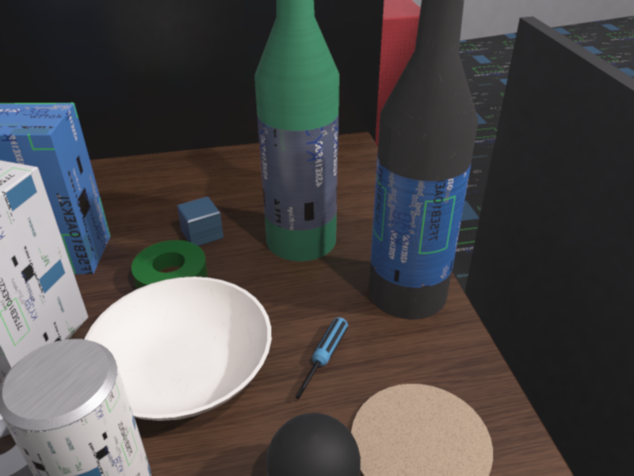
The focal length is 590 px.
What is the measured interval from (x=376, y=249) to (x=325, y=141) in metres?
0.11

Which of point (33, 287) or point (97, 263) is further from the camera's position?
point (97, 263)

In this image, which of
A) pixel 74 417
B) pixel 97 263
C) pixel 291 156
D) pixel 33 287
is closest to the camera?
pixel 74 417

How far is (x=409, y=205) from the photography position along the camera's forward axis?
0.47 meters

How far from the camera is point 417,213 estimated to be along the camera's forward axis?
47.3cm

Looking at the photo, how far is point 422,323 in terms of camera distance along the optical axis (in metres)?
0.54

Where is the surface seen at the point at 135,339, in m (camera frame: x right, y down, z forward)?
(-0.158, 0.088, 0.514)

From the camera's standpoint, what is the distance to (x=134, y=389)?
47.6 centimetres

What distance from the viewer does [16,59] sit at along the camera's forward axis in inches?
27.09

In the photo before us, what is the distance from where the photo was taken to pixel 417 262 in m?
0.50

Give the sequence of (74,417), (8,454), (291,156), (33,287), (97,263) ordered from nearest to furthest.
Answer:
(74,417) < (8,454) < (33,287) < (291,156) < (97,263)

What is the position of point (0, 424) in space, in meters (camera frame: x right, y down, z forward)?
(-0.237, 0.139, 0.440)

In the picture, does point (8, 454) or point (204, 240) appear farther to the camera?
point (204, 240)

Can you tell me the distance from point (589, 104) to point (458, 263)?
1.07 m

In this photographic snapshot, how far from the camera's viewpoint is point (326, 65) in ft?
1.66

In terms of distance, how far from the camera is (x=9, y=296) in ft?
1.46

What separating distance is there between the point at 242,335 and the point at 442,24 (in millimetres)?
297

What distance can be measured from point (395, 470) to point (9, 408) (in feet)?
0.84

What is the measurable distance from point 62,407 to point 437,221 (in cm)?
30.3

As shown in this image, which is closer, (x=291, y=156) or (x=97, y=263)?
(x=291, y=156)

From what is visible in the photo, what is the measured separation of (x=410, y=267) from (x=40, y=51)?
0.51 m

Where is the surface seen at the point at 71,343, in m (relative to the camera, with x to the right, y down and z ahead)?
(-0.150, 0.065, 0.359)

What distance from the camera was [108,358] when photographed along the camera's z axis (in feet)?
1.15
